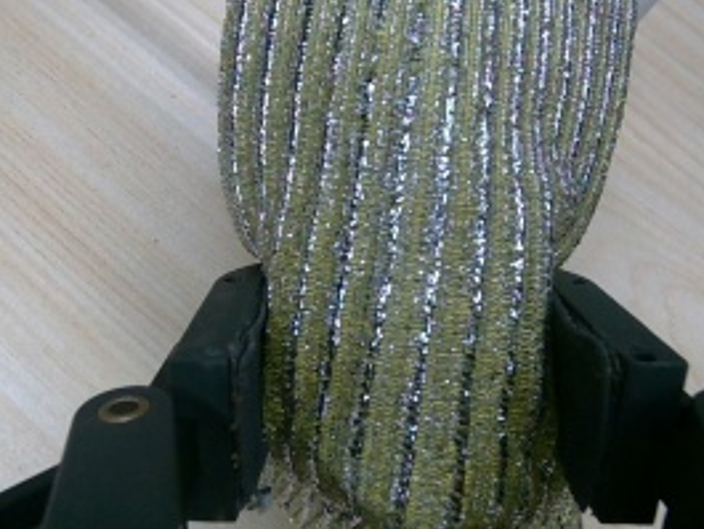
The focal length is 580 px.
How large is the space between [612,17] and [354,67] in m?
0.04

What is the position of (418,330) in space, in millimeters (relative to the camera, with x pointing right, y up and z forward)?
(9, -9, 78)

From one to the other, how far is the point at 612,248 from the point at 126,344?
15.1 cm

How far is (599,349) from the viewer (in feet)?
0.24

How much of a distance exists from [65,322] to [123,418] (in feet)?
0.34

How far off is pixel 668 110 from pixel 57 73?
20.6 centimetres

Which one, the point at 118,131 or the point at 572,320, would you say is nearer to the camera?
the point at 572,320

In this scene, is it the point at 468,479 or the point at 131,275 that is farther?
the point at 131,275

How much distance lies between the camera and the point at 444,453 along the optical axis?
7.7cm

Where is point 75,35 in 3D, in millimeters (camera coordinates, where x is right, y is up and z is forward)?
(-87, 72, 182)

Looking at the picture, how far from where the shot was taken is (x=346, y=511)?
81mm

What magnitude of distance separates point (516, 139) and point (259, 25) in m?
0.04

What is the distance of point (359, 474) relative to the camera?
7.9cm

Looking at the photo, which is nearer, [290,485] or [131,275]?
[290,485]

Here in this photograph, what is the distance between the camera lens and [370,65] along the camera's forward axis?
0.08 metres

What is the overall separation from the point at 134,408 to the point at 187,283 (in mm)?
99

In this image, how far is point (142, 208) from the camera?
0.552 feet

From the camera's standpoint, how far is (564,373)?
80 mm

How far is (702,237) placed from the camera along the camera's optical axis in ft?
0.63

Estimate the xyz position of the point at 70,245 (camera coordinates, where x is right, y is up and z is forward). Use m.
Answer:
(-0.080, 0.005, 0.162)

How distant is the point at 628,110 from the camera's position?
0.20 meters
